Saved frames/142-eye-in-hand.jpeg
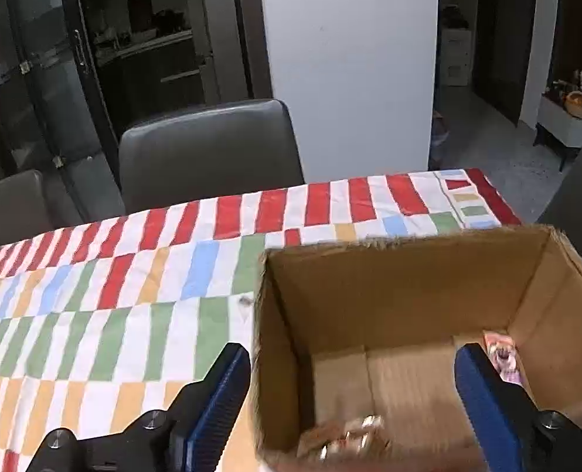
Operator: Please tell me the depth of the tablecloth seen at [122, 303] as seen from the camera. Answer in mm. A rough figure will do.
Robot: 450 mm.
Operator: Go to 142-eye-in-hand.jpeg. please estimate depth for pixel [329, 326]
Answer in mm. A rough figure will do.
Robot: 310 mm.
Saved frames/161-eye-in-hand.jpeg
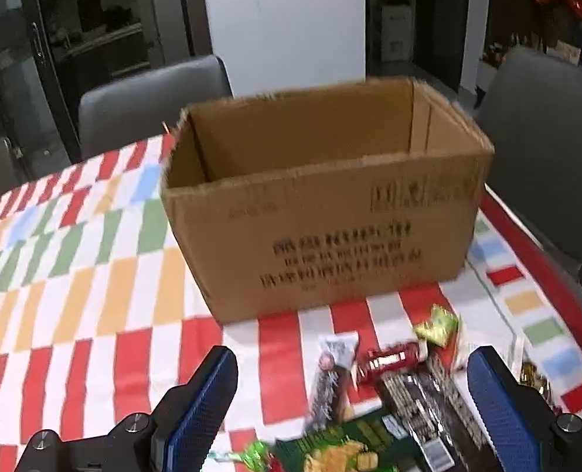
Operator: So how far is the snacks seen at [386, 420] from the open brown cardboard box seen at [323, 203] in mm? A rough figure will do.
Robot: 154 mm.
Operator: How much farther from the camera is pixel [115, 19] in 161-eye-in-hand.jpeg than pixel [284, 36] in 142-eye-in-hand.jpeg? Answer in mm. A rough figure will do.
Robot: 1676 mm.
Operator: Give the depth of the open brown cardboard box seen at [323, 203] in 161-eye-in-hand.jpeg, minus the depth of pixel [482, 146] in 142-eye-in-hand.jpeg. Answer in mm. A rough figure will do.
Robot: -1861 mm.
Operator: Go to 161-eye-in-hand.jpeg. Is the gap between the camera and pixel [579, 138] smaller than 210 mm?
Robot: No.
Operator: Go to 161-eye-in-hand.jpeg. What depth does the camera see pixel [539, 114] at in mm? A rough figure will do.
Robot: 593 mm.
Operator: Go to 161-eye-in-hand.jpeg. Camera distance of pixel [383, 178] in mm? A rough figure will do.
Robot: 224 mm.
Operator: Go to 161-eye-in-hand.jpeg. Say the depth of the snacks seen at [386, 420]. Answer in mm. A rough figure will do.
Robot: 216 mm.
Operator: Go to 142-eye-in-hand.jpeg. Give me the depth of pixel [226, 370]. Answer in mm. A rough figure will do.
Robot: 104 mm.
